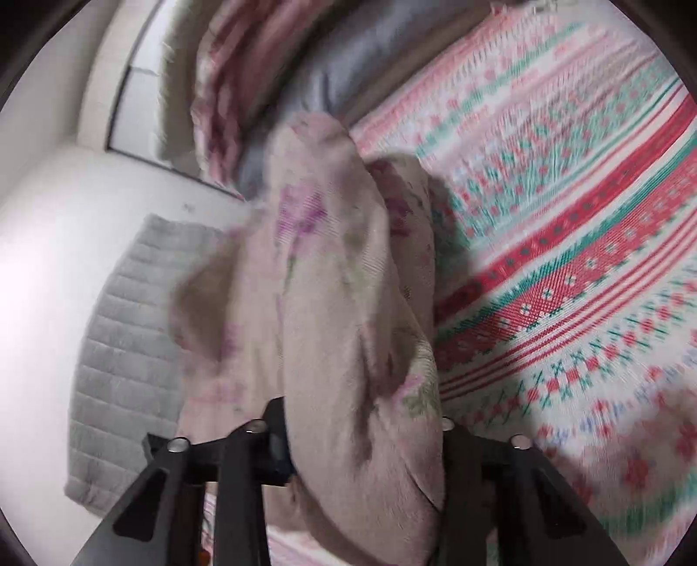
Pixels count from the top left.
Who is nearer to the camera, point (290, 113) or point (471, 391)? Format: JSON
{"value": "point (471, 391)"}

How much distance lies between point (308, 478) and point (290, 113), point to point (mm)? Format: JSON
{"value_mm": 491}

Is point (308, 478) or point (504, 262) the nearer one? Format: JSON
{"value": "point (308, 478)"}

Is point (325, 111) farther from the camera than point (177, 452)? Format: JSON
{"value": true}

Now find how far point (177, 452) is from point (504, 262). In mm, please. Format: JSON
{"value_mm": 170}

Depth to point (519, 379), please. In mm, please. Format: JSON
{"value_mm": 105}

